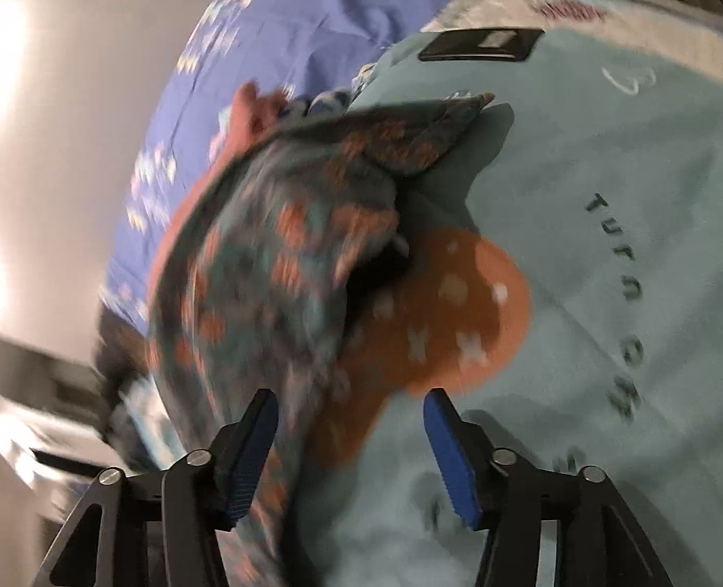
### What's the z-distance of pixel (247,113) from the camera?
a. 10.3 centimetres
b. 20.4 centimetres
b.

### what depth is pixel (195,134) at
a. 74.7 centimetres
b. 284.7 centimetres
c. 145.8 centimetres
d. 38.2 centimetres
a.

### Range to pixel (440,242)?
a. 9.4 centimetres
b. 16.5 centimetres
b.

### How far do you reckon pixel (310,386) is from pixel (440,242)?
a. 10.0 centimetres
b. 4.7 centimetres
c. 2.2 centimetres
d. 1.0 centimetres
a.

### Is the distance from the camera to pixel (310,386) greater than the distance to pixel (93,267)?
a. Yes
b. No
b.

